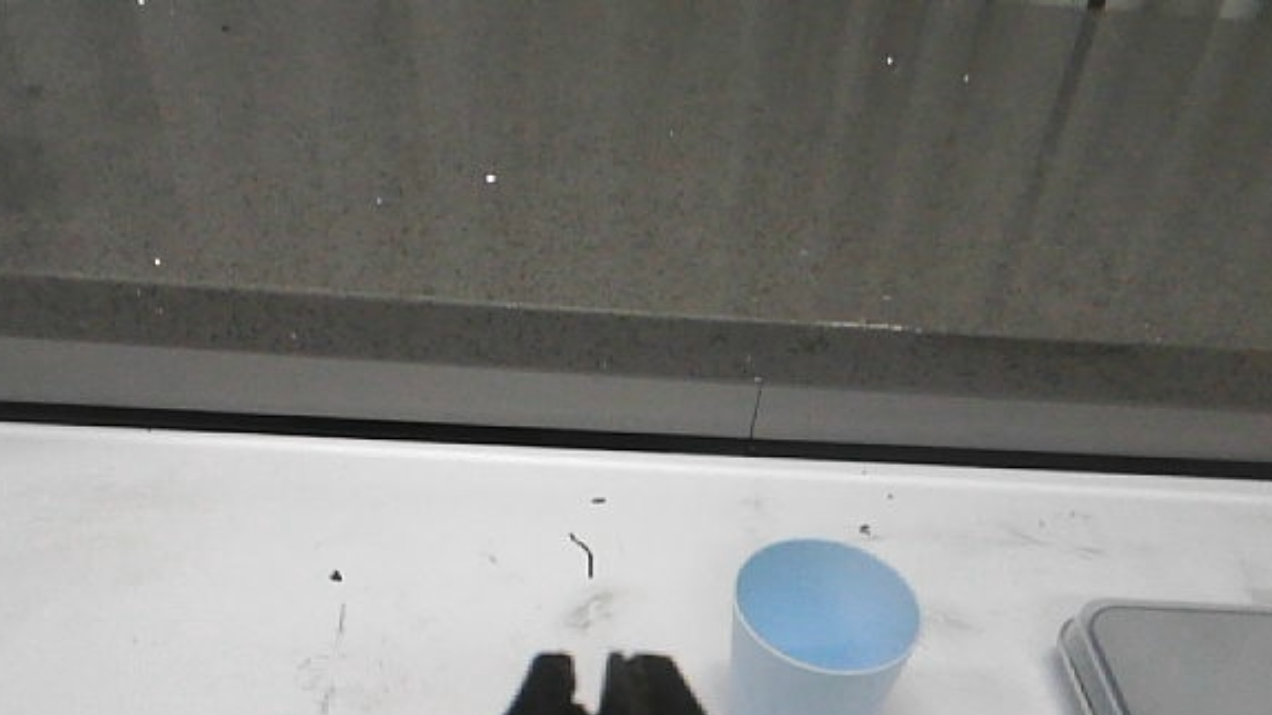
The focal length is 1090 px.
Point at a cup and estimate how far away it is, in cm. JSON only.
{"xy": [826, 616], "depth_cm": 48.0}
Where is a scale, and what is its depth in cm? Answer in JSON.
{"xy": [1202, 698], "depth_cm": 46.9}
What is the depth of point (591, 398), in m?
0.618
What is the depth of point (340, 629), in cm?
51.5
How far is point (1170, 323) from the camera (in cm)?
60.0
